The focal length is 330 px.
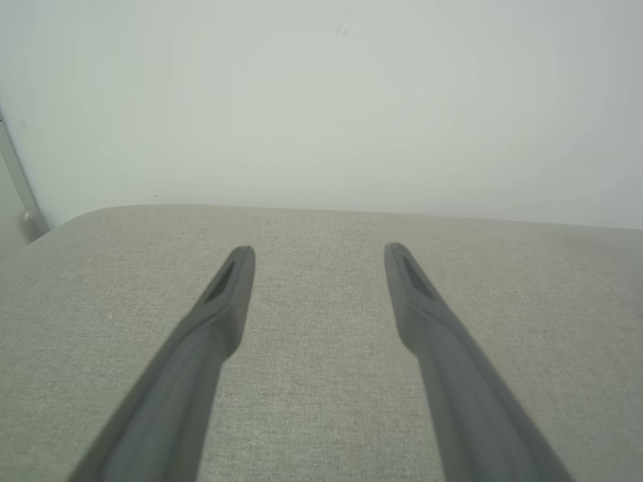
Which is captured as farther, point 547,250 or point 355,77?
point 355,77

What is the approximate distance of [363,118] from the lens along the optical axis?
61.6 centimetres

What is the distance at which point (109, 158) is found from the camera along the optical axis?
2.255ft

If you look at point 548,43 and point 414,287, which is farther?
point 548,43

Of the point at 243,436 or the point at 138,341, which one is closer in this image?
the point at 243,436

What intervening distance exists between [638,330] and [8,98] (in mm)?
1039

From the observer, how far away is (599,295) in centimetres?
33.2

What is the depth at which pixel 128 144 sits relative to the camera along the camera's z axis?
0.669m

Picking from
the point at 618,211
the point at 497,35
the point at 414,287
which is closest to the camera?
the point at 414,287

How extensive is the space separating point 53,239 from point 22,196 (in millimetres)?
424

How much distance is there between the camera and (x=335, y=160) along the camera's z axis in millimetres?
659

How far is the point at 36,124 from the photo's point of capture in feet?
2.155

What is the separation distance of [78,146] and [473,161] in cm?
80.8

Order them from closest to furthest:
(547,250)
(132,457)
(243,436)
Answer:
(132,457) < (243,436) < (547,250)

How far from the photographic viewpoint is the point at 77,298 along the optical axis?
0.320 m

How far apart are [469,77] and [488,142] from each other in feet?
0.425

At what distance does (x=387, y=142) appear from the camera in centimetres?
63.7

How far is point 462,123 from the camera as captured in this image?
0.610m

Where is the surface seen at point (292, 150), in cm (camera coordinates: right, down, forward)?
(-5.9, -18.2, 65.4)

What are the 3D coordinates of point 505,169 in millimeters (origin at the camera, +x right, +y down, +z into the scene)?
(375, -147, 651)

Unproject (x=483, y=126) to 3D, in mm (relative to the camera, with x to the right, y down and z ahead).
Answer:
(312, -220, 612)

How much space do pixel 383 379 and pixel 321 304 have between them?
92 mm

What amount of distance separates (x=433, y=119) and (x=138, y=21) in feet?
1.801
